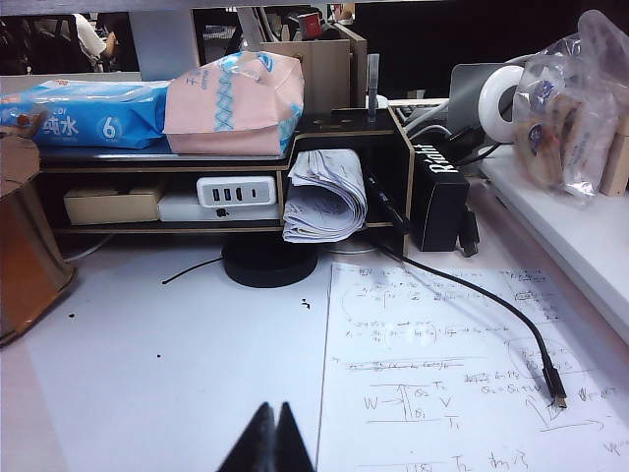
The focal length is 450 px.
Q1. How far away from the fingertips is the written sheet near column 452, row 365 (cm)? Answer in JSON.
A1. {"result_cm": 27.1}

